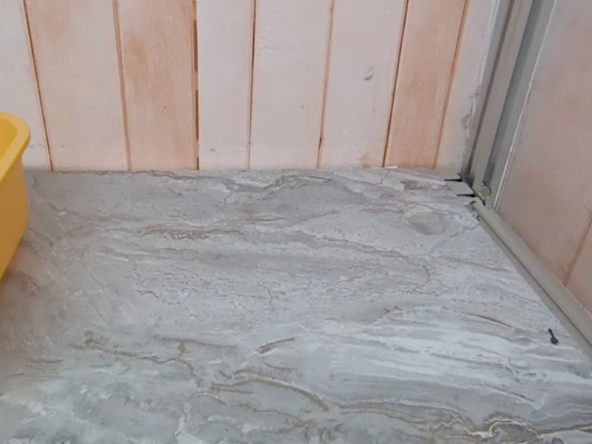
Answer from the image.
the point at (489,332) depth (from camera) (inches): 13
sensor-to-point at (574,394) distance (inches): 11
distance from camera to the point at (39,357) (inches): 11
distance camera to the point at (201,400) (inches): 10
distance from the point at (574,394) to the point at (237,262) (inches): 9
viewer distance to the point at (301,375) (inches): 11
